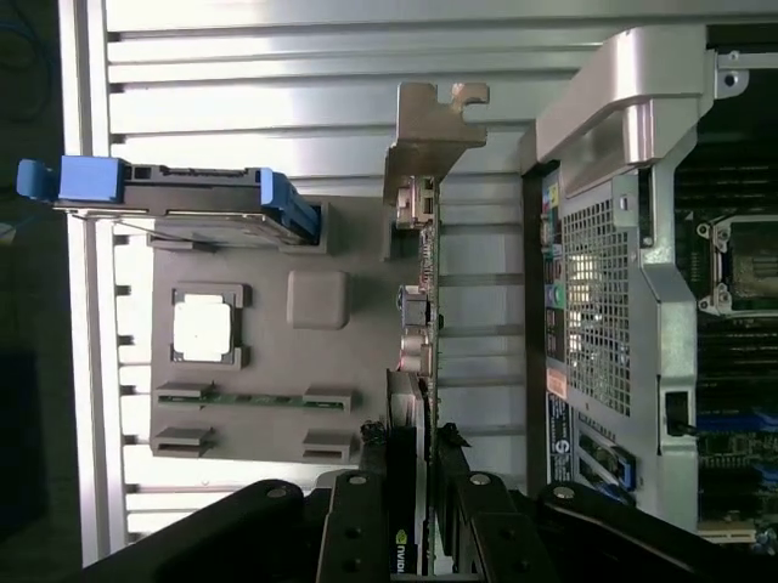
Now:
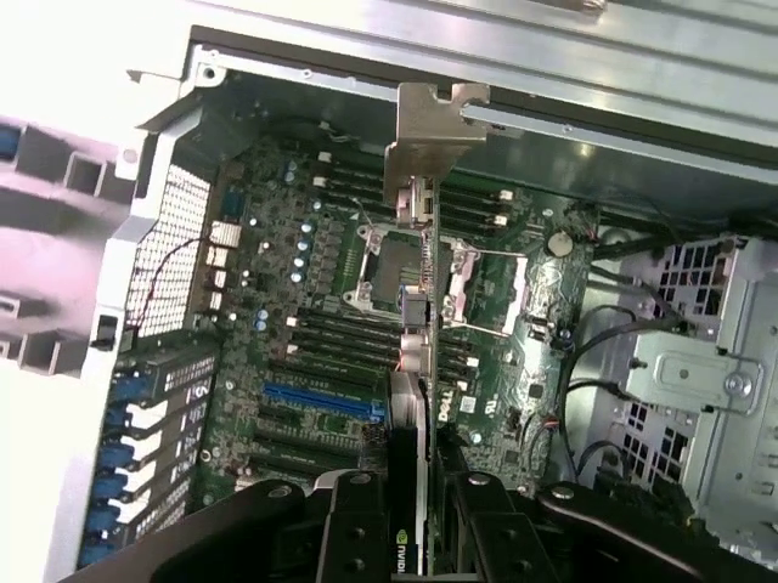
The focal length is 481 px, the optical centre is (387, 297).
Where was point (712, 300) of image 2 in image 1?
out of view
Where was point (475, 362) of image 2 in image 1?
out of view
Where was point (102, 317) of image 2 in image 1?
[669, 395]
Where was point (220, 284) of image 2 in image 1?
[574, 324]
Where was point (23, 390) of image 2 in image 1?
hidden
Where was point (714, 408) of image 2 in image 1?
out of view
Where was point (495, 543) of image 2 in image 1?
on the gripper
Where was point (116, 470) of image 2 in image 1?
hidden
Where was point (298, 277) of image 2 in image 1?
hidden
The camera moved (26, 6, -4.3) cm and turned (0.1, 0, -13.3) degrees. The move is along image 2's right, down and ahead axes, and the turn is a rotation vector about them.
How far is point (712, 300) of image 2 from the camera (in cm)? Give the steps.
Match in image 1: out of view, so can't triangulate
Estimated depth ≈ 32.6 cm
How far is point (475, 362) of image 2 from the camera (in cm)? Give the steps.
Match in image 1: out of view, so can't triangulate
Estimated depth ≈ 37.8 cm
